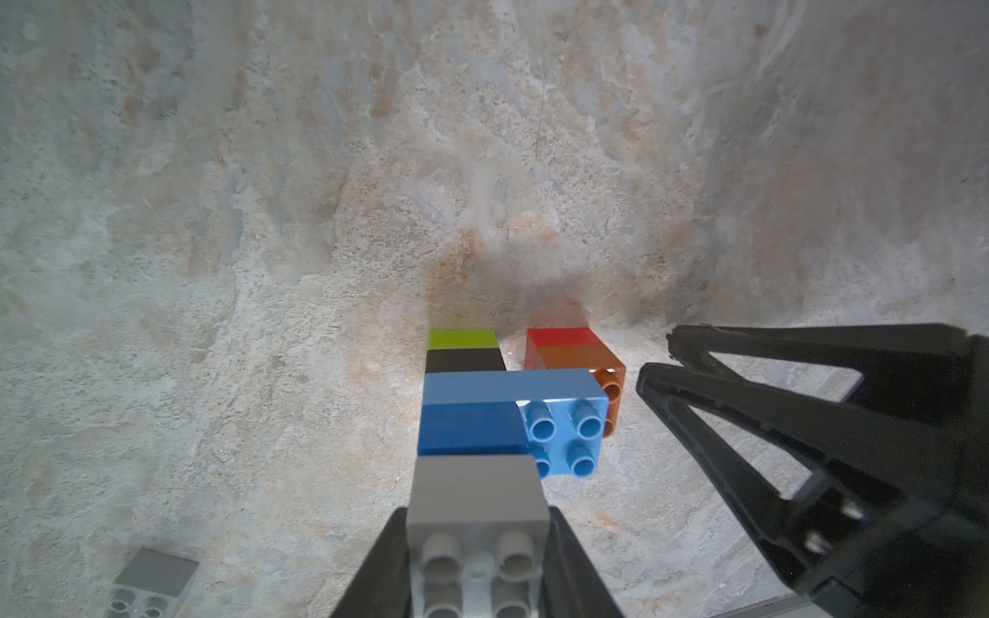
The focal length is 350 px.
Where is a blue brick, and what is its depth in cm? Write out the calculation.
Pixel: (458, 428)
Edges: (420, 429), (524, 427)
Apparent size = √((524 − 420)² + (429 − 427)²) = 104 px
Actual size ≈ 3.0 cm
Depth = focal length × actual size ÷ apparent size = 350 × 3.0 ÷ 104 = 10.1 cm
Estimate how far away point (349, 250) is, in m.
0.14
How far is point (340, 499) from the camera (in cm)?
19.2
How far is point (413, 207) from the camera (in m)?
0.14
